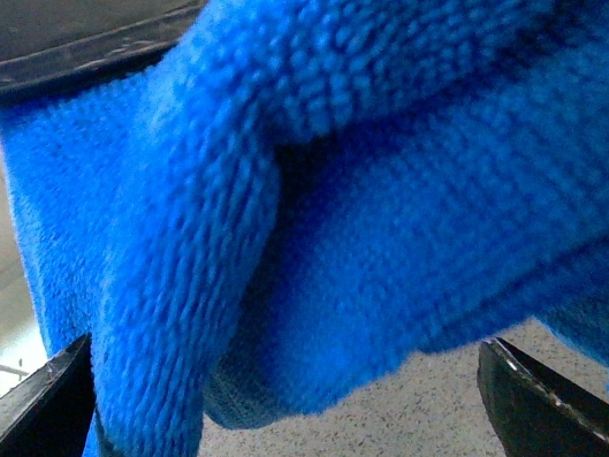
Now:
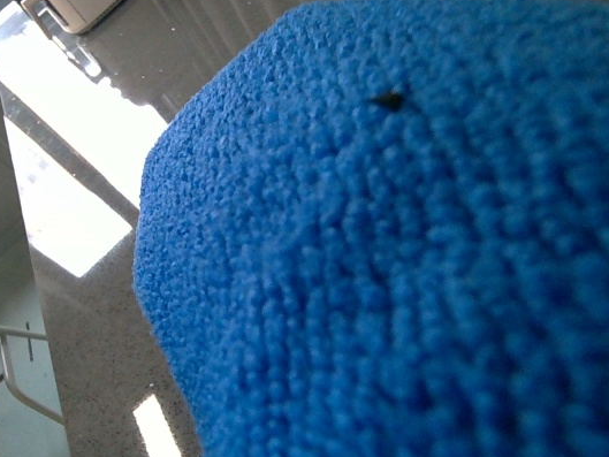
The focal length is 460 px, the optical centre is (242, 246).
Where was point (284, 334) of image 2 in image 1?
moved
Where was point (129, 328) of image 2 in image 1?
hidden
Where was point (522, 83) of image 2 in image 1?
out of view
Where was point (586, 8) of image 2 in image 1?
out of view
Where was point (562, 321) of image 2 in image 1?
out of view
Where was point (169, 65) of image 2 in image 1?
hidden
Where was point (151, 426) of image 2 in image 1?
out of view
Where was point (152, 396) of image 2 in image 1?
hidden
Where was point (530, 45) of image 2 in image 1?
out of view
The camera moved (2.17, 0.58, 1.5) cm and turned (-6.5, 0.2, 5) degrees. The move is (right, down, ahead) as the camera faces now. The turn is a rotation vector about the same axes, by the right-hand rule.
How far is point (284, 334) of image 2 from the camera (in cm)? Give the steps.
In image 1: it moved, so can't triangulate
Depth ≈ 5.8 cm
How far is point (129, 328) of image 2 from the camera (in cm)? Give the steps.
In image 1: hidden, so can't triangulate
Depth ≈ 50.4 cm
